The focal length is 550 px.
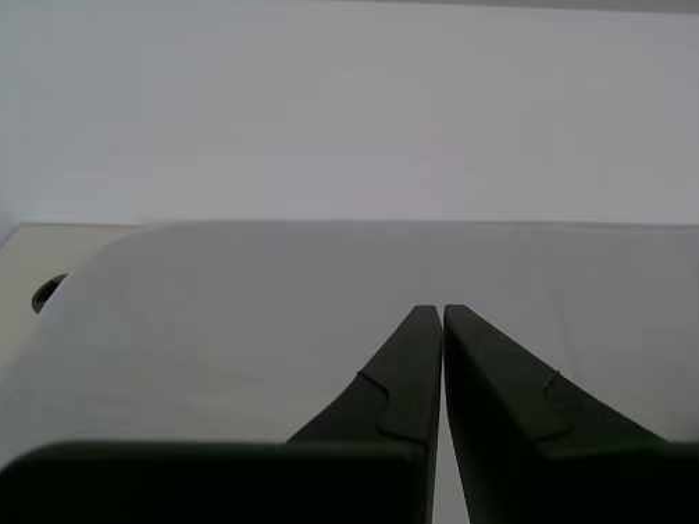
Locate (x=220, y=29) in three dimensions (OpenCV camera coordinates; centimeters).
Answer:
(-11.9, -21.5, 50.2)

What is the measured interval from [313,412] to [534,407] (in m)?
0.39

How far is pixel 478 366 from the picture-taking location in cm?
7.6

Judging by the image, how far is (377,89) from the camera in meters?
0.53

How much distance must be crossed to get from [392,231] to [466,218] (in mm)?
88

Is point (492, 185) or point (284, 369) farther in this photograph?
point (492, 185)

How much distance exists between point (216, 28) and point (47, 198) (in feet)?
0.96

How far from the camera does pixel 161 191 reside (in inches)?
24.35

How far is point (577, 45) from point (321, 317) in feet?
1.15

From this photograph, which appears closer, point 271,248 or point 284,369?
point 284,369

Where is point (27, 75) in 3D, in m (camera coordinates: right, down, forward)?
(-0.313, -0.182, 0.542)

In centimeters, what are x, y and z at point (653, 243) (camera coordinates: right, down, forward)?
(33.5, -2.0, 57.7)

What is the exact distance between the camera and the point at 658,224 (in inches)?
24.05

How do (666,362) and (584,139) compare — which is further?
(584,139)

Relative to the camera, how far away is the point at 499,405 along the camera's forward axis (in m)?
0.07

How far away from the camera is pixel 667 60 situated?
490 millimetres

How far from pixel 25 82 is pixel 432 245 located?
0.44m

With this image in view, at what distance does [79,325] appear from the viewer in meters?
0.52

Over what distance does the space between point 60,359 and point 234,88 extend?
0.961 ft

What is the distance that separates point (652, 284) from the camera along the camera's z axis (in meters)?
0.53

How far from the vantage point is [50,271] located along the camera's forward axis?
58.0 centimetres
